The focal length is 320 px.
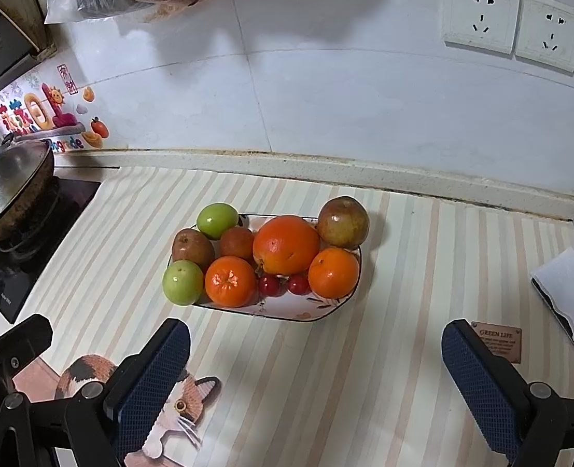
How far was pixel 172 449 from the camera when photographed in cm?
31.1

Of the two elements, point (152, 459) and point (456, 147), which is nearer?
point (152, 459)

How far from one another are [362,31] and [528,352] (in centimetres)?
45.1

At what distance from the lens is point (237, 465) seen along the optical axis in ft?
0.96

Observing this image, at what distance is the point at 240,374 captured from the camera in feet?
1.19

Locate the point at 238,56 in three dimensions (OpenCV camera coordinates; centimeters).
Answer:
(-7.5, -25.5, 41.3)

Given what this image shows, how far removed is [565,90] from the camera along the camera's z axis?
26.0 centimetres

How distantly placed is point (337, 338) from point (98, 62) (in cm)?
64.1

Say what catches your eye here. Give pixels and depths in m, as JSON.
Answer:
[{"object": "small brown label", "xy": [498, 341], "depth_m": 0.319}, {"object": "oval white plate", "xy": [285, 311], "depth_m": 0.394}, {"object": "white notebook", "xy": [573, 297], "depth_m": 0.301}]

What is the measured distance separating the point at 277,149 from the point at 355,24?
0.859ft

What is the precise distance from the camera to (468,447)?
0.25 metres

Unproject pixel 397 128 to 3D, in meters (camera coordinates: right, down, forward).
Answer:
(0.157, -0.151, 0.426)

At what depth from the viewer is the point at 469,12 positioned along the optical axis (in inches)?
9.92

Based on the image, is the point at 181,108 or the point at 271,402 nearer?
the point at 271,402

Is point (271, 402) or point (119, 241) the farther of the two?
point (119, 241)

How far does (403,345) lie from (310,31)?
0.41 meters

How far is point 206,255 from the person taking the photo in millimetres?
427

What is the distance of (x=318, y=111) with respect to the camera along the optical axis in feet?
1.48
